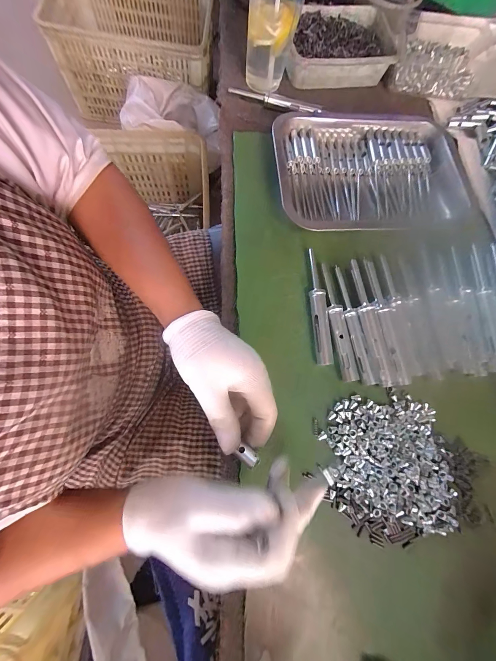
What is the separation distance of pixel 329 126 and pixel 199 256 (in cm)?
28.1

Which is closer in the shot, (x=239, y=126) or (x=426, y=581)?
(x=426, y=581)

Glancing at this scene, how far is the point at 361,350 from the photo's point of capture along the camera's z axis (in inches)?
12.43

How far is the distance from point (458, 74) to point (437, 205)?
281 mm

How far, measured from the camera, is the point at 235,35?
46.8 centimetres

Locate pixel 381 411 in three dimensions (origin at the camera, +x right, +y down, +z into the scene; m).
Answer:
(0.147, 0.089, 0.308)

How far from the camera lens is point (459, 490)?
0.977 ft

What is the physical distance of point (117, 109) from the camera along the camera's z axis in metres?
1.043

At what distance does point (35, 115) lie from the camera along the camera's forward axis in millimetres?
209

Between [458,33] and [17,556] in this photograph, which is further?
[458,33]

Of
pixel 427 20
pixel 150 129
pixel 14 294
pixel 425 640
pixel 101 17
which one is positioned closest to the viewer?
pixel 14 294

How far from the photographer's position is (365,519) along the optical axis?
0.280 m

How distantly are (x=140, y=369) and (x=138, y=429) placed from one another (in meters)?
0.098

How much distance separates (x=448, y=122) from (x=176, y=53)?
2.984 feet

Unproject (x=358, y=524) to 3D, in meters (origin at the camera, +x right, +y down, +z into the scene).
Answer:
(0.110, 0.194, 0.281)

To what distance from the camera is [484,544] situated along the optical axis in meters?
0.295

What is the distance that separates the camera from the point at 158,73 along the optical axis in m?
0.957

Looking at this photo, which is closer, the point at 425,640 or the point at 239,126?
the point at 425,640

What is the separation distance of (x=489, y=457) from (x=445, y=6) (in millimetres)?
696

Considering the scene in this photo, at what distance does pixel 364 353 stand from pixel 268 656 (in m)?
0.295

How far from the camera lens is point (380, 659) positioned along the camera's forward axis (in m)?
0.254

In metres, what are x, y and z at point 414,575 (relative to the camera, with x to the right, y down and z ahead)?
(0.167, 0.247, 0.285)

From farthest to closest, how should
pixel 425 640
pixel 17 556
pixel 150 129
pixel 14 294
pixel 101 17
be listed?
pixel 101 17, pixel 150 129, pixel 425 640, pixel 17 556, pixel 14 294
